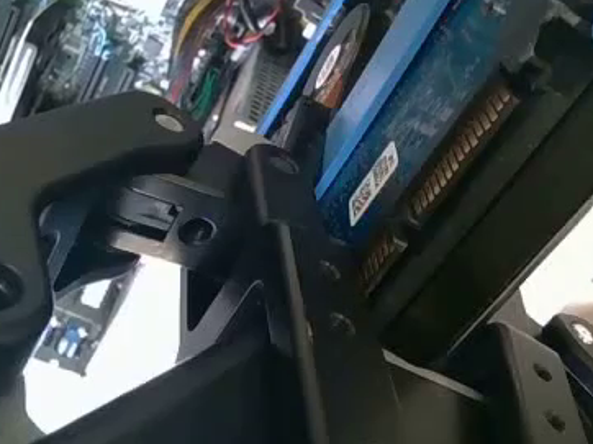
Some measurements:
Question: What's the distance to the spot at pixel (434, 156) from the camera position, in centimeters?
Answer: The spot at pixel (434, 156) sits about 9.9 cm away.

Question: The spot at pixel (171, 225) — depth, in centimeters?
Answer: I'd say 10.6 cm.

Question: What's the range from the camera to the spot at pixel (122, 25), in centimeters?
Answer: Roughly 44.1 cm.

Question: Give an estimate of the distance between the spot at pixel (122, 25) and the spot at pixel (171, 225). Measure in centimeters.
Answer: 37.4 cm

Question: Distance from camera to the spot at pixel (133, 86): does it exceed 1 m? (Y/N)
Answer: N

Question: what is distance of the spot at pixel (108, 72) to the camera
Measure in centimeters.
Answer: Roughly 46.0 cm.

